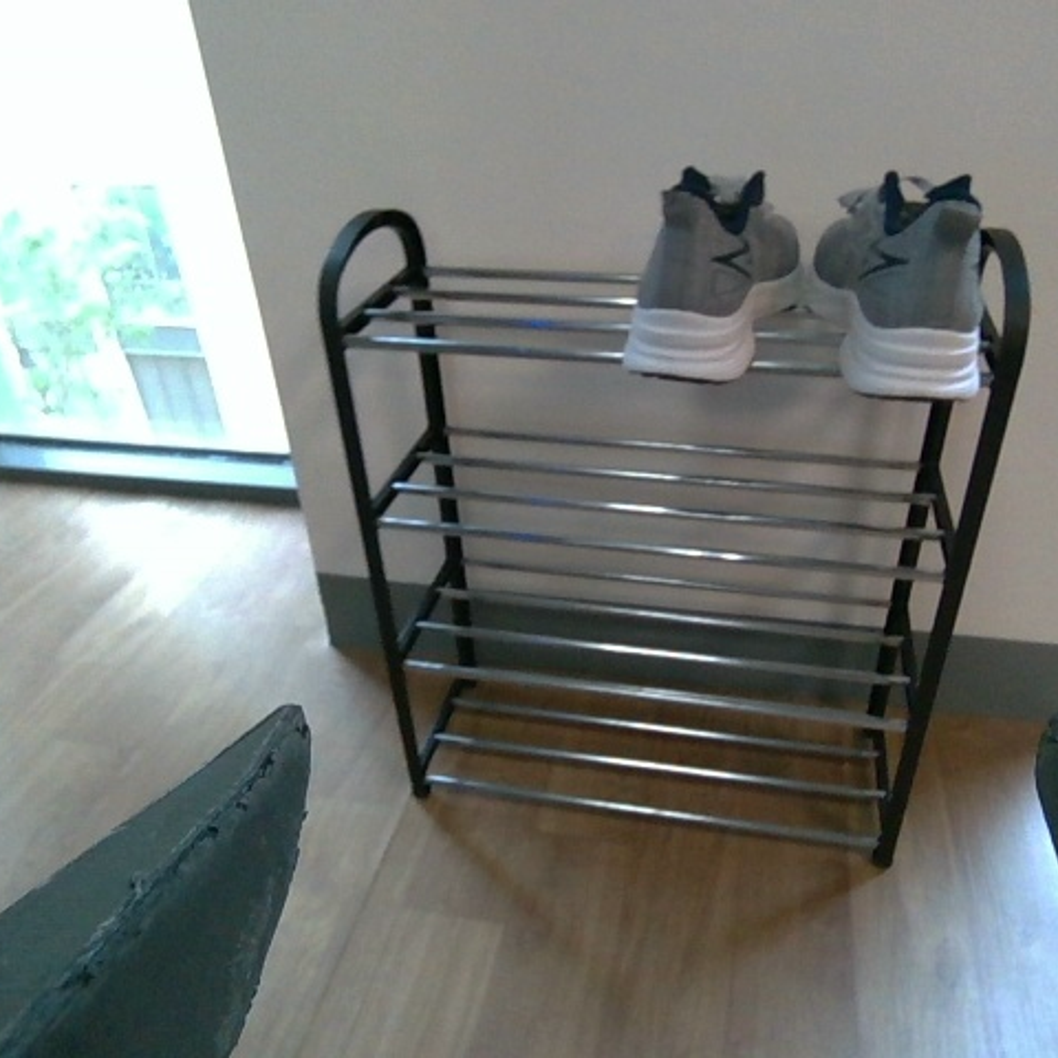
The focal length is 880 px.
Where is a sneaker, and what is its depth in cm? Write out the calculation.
Pixel: (721, 270)
Endpoints: (699, 379), (745, 182)
Span in the image = √((745 - 699)² + (379 - 182)²) = 202 px
Physical span ≈ 11.9 cm
Depth = focal length · physical span / span in the image = 880 · 11.9 / 202 = 51.8 cm
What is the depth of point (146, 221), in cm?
135.0
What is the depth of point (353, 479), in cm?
70.9
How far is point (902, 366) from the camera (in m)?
0.525
